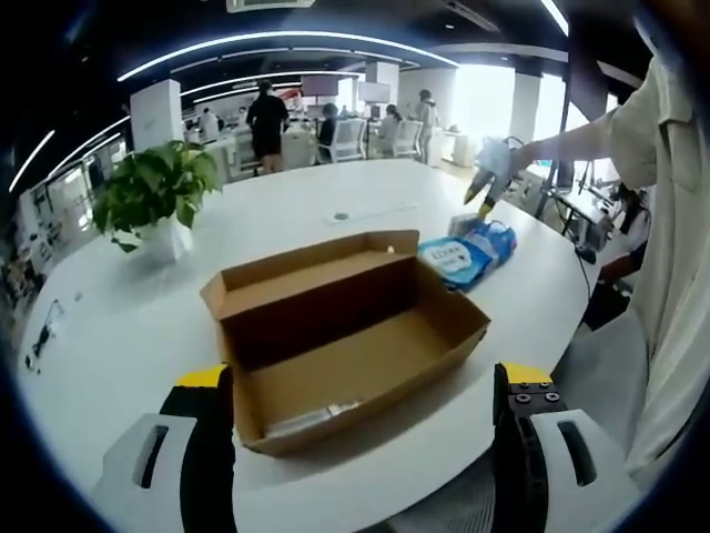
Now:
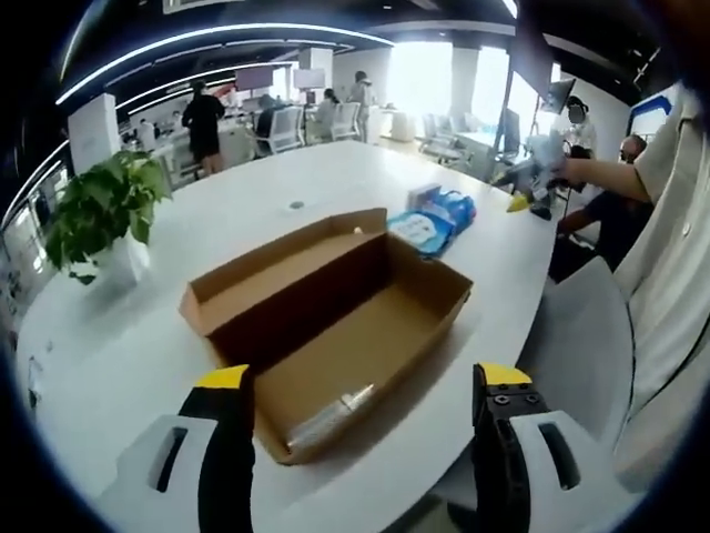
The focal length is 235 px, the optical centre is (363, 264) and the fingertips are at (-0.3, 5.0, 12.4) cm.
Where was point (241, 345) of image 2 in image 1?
[254, 337]
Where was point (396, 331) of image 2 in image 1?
[405, 354]
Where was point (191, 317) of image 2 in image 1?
[213, 301]
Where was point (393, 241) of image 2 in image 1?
[420, 265]
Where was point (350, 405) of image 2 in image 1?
[334, 415]
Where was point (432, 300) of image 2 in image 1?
[447, 331]
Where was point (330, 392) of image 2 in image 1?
[324, 398]
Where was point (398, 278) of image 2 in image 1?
[420, 303]
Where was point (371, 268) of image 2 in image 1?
[395, 288]
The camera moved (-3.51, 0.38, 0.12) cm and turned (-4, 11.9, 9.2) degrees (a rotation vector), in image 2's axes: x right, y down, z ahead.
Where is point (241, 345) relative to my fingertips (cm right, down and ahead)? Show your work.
Same point in image 1: (254, 337)
Lens distortion: too large to triangulate
Estimated depth ≈ 23.8 cm
Right of the camera ≈ -14.5 cm
Down from the camera ≈ 9.6 cm
From the fingertips = (right, down, depth) - fingertips = (-14.5, 9.6, 23.8) - (-0.3, 5.0, 12.4) = (-14.2, 4.6, 11.4) cm
Between the fingers? no
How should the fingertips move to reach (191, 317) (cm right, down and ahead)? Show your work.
Same point in image 1: (213, 301)
Lens distortion: too large to triangulate
Estimated depth ≈ 21.1 cm
Right of the camera ≈ -19.8 cm
Down from the camera ≈ 6.0 cm
From the fingertips = (right, down, depth) - fingertips = (-19.8, 6.0, 21.1) - (-0.3, 5.0, 12.4) = (-19.5, 1.0, 8.7) cm
Between the fingers? no
